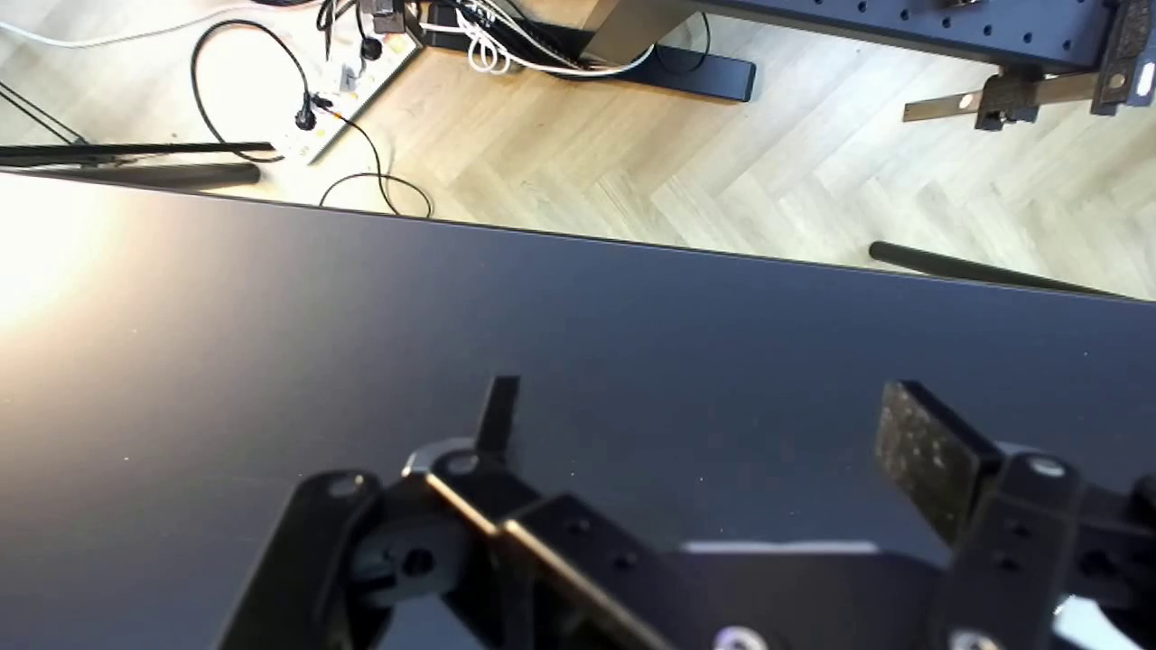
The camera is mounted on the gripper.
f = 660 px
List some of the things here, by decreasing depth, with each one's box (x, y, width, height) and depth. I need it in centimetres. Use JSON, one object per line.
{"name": "white cable", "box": [421, 11, 233, 67], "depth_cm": 129.5}
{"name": "white power strip", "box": [274, 32, 147, 132], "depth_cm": 128.4}

